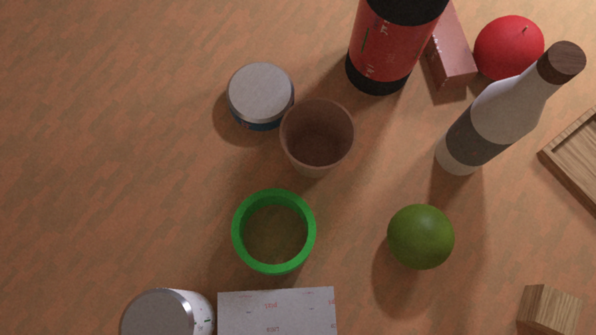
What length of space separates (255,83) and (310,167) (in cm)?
14.6

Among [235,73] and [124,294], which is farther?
[235,73]

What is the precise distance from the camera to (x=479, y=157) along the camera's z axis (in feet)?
1.606

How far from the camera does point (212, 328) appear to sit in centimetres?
48.4

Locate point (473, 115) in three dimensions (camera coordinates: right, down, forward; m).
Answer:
(0.177, -0.052, 0.447)

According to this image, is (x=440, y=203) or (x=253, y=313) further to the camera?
(x=440, y=203)

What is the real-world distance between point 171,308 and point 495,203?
39.7 centimetres

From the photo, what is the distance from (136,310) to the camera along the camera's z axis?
1.271 feet

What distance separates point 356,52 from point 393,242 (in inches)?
8.89

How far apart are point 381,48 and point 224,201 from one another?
256 millimetres

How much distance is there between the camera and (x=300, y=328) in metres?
0.473

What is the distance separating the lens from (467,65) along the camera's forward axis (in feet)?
1.828

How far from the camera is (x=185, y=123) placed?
1.870 ft

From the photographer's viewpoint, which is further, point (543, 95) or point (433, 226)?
point (433, 226)

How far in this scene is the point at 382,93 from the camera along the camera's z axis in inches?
22.80

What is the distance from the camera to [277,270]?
1.548 ft

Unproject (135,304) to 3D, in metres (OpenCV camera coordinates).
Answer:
(-0.143, 0.120, 0.389)
